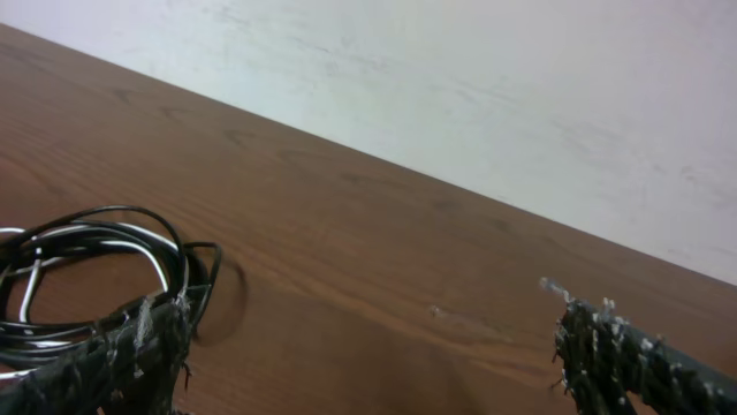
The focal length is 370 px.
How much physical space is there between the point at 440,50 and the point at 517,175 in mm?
224

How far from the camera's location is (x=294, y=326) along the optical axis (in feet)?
0.97

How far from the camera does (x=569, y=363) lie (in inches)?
3.38

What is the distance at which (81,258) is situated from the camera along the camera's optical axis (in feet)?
0.97

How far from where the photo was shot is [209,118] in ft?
1.90

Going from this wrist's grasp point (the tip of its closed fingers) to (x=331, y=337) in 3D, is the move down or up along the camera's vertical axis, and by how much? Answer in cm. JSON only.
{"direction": "down", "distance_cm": 7.0}

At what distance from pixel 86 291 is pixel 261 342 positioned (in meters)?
0.13

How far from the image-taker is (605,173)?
0.55 m

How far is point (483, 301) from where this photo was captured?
0.38 metres

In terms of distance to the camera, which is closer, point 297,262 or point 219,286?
point 219,286

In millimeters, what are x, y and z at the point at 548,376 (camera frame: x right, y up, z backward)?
(159, -148, -321)

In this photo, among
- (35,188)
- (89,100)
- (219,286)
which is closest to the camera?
(219,286)

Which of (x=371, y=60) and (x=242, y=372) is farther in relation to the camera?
(x=371, y=60)

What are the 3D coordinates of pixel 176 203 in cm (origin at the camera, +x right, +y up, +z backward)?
(-19.5, 0.2, -38.5)

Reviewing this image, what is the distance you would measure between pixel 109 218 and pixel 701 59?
2.277 feet

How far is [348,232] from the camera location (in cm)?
42.4

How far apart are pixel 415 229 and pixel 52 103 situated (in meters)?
0.51

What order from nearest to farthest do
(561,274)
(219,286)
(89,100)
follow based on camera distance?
(219,286)
(561,274)
(89,100)

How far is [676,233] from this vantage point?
55.7cm

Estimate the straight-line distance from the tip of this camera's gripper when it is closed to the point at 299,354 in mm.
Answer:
202

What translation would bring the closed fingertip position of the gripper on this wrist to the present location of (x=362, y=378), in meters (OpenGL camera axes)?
(-0.002, -0.092, -0.178)

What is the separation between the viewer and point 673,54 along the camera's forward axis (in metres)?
0.47

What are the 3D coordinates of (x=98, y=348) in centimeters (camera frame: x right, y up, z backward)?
(-5.3, -2.8, -7.3)

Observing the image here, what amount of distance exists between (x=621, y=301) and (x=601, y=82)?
28.7 cm

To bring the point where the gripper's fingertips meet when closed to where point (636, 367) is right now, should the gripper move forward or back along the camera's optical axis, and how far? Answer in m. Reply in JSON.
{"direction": "back", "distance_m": 0.028}

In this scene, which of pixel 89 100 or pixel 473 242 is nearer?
pixel 473 242

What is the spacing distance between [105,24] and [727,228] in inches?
41.49
